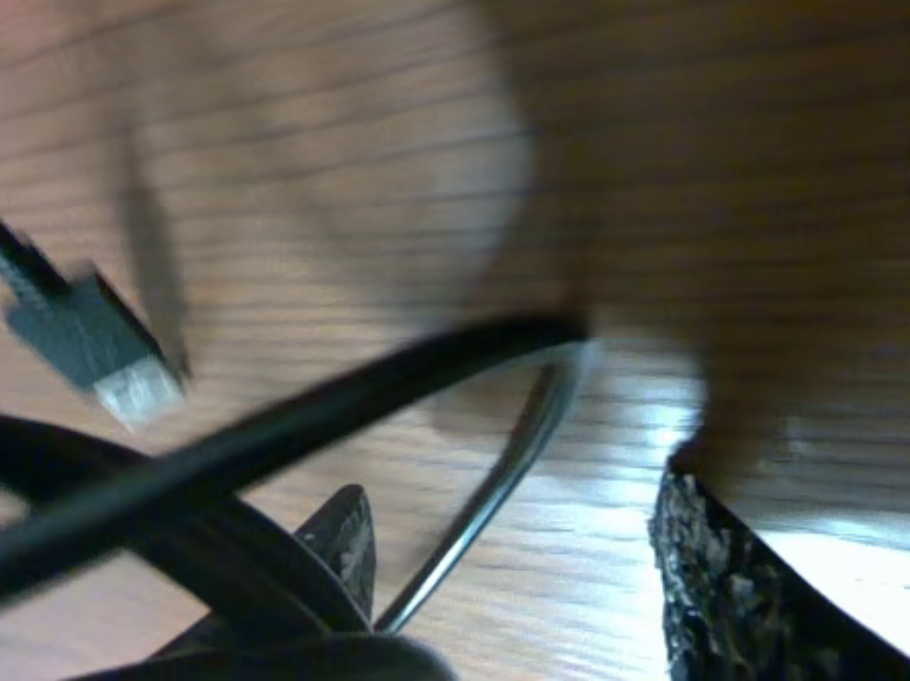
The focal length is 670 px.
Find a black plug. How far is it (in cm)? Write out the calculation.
Pixel: (76, 324)
Edges: (48, 295), (164, 410)
Apparent size = sqrt((164 - 48)^2 + (410 - 295)^2) = 163 px
Real size: about 3.1 cm
Depth = focal length * real size / apparent size = 670 * 3.1 / 163 = 12.7 cm
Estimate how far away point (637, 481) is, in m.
0.096
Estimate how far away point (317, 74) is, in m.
0.089
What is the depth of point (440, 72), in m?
0.082
